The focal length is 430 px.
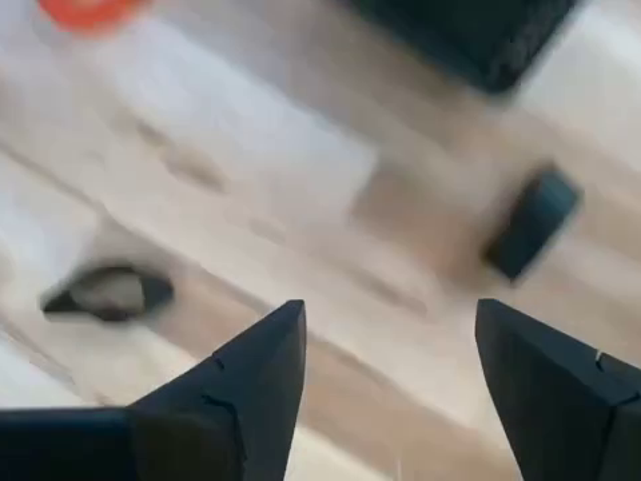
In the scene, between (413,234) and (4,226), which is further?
(4,226)

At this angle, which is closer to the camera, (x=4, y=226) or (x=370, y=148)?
(x=370, y=148)

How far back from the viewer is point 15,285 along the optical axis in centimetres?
23.0

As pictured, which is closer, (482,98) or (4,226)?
(482,98)

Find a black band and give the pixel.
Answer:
(110, 290)

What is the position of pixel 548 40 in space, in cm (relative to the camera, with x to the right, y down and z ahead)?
(7.6, -6.6, 13.7)

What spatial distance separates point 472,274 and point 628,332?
0.249 feet

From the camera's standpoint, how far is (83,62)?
212mm

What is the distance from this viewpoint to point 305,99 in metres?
0.20

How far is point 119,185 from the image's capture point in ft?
0.71

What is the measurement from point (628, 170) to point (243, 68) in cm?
17.7

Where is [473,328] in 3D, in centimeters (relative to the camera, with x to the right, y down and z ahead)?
(7.1, 4.1, 19.6)

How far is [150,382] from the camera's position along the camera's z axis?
0.735 ft

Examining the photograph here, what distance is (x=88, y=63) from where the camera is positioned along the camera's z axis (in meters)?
0.21

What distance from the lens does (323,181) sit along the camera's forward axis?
20.0 centimetres

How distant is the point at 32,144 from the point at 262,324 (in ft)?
0.63

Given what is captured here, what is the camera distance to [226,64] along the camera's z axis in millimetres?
201

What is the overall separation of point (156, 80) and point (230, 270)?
94mm
